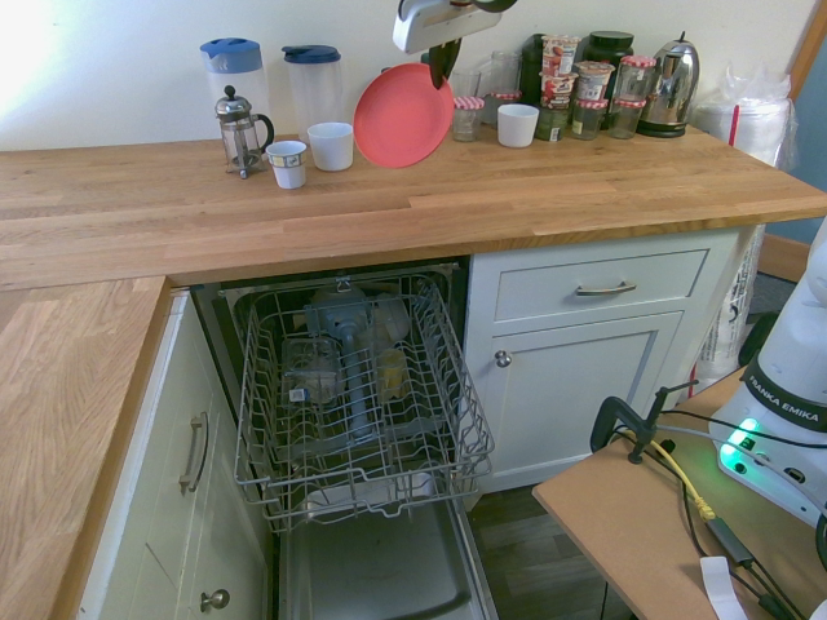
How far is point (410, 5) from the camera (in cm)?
73.0
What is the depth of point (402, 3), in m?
0.720
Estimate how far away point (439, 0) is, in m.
0.740
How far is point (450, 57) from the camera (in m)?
0.854
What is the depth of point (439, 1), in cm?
74.1
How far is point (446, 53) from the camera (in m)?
0.841
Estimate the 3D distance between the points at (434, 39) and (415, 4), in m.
0.070
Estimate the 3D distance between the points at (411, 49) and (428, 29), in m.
0.038
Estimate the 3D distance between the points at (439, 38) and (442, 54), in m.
0.044
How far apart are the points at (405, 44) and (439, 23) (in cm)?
6.4
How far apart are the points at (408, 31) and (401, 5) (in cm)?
3.6
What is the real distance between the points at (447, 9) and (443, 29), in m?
0.030
